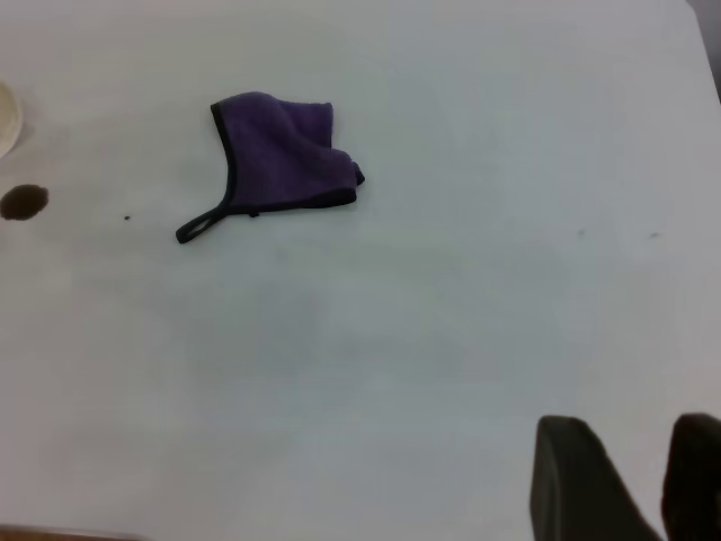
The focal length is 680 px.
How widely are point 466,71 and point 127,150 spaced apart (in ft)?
1.053

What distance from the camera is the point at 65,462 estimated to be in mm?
460

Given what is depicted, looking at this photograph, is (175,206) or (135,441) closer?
(135,441)

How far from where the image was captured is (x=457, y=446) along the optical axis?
46.9 centimetres

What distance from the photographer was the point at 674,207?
0.578 m

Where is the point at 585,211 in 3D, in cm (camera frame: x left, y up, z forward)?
(-19.2, 5.4, 57.5)

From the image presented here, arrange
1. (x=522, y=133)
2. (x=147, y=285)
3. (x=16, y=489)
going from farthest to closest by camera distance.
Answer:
1. (x=522, y=133)
2. (x=147, y=285)
3. (x=16, y=489)

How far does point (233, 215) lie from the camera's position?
0.564 metres

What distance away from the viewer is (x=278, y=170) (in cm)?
58.2

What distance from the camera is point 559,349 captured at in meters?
0.508

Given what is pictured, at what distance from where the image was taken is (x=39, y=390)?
485 millimetres

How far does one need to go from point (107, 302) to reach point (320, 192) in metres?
0.188

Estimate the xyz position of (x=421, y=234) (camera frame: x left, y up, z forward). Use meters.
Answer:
(-0.055, 0.034, 0.559)

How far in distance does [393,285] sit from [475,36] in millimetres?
300

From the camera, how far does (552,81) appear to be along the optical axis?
2.138ft

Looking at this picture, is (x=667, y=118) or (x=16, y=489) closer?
(x=16, y=489)

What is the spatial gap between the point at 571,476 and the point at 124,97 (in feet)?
2.009

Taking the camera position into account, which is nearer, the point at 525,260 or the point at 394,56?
the point at 525,260

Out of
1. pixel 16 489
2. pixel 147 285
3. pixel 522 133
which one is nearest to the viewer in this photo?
pixel 16 489

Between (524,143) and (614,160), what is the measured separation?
78 millimetres

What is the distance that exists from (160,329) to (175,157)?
6.55 inches

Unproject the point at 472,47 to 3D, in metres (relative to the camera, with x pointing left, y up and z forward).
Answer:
(-0.115, 0.223, 0.673)

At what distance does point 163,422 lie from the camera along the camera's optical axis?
1.556 feet
